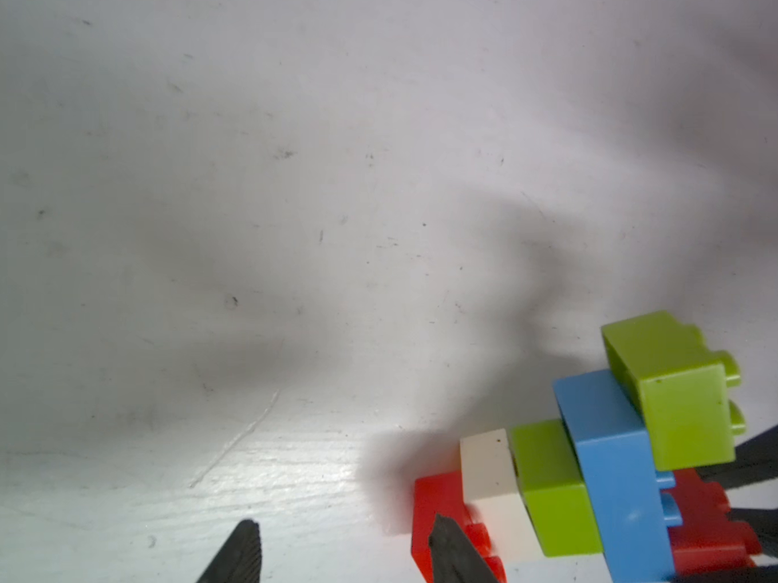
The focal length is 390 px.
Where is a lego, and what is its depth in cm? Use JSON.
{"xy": [674, 377], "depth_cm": 10.5}
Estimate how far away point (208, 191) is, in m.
0.116
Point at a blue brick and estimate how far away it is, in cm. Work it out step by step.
Pixel: (605, 424)
Edge pixels: (594, 372), (658, 581)
Size in pixels = sqrt((658 - 594)^2 + (581 - 372)^2) = 219 px
True size: about 6.9 cm
Distance from the camera = focal length * true size / size in pixels = 390 * 6.9 / 219 = 12.3 cm
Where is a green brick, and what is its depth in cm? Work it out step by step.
Pixel: (548, 472)
Edge pixels: (524, 500), (583, 482)
Size in pixels = sqrt((583 - 524)^2 + (500 - 482)^2) = 62 px
True size: about 1.8 cm
Distance from the camera = focal length * true size / size in pixels = 390 * 1.8 / 62 = 11.3 cm
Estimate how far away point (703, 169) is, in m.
0.187
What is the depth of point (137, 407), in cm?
11.7
